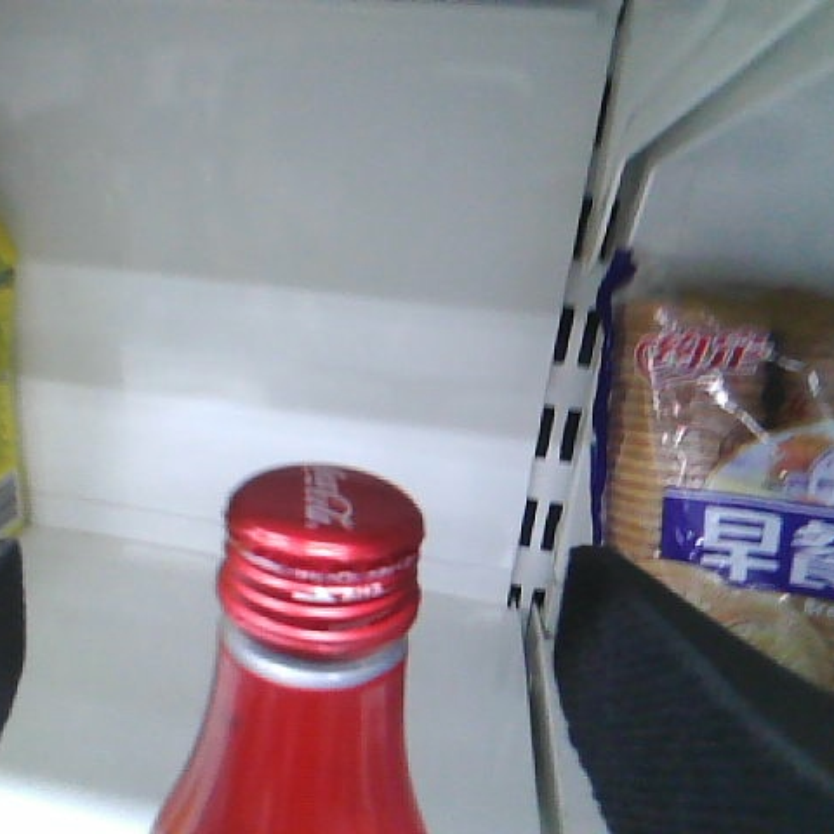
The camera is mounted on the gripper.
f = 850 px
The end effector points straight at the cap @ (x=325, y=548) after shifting 0.3 cm to the right and 1.6 cm up.
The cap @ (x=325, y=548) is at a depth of 10.3 cm.
